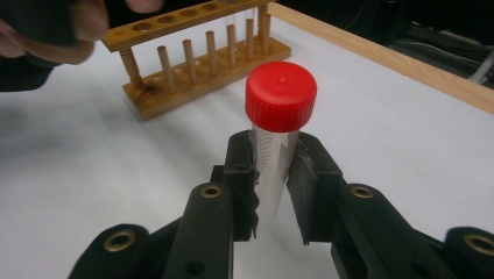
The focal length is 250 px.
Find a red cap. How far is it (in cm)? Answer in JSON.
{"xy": [280, 87], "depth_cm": 5.9}
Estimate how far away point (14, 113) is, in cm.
31.4
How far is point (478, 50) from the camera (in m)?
1.605
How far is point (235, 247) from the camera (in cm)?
20.0
